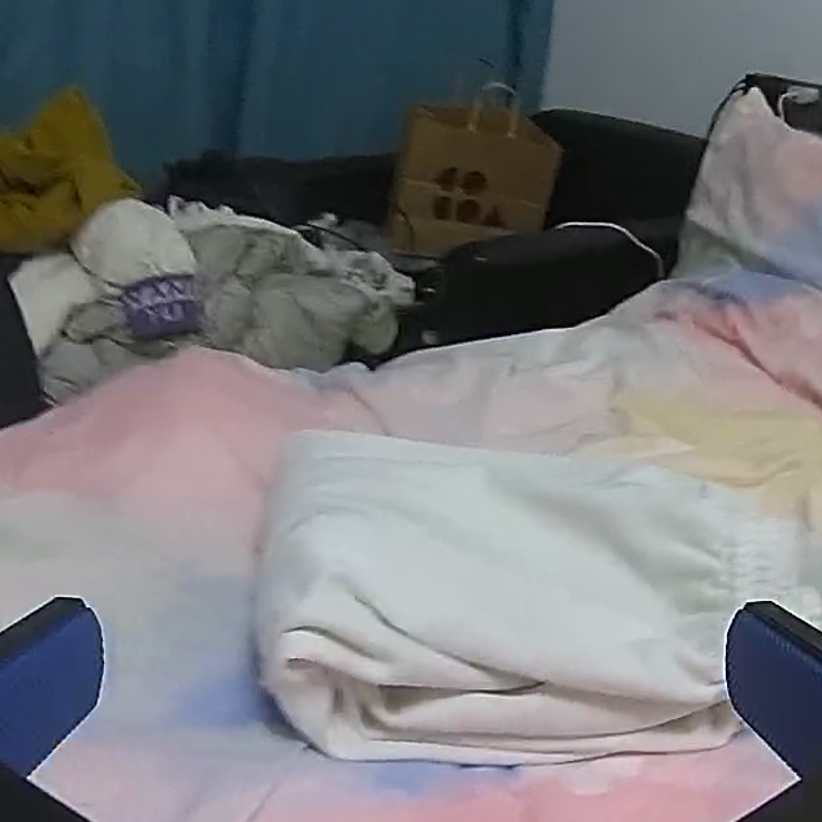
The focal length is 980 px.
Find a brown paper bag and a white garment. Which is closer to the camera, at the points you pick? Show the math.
Brown paper bag: pixel (475, 172), depth ≈ 189.4 cm
White garment: pixel (446, 606), depth ≈ 51.7 cm
Depths: 51.7 < 189.4
Closer: white garment
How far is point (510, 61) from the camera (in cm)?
230.3
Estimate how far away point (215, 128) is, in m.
1.892
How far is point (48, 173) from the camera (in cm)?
133.9
